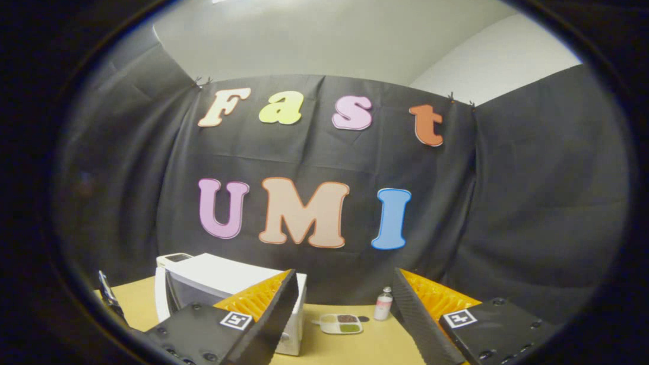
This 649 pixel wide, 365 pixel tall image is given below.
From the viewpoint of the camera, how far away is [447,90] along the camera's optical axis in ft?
3.52

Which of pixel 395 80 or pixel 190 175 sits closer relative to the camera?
pixel 190 175

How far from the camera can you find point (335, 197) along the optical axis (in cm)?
78.7

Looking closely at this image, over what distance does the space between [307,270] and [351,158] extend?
0.59m

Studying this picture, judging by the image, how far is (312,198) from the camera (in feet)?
2.58

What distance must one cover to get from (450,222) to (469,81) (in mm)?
1073

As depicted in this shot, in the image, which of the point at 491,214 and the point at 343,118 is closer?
the point at 491,214

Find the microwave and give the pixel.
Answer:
(221, 288)

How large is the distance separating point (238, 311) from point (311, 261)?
0.72 m

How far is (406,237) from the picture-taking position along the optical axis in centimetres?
75.4

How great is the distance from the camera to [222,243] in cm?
74.0

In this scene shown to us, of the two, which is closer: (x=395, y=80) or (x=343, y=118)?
(x=343, y=118)

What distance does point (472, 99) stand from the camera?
809 millimetres

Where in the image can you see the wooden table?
(351, 359)

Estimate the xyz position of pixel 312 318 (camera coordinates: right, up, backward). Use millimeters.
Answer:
(-68, -604, -568)

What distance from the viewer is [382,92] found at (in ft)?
3.01

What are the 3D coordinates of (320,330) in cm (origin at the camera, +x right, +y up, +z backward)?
(-3.8, -60.3, -48.5)

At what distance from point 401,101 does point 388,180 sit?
529 mm

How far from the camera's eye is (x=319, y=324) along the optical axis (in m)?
0.52
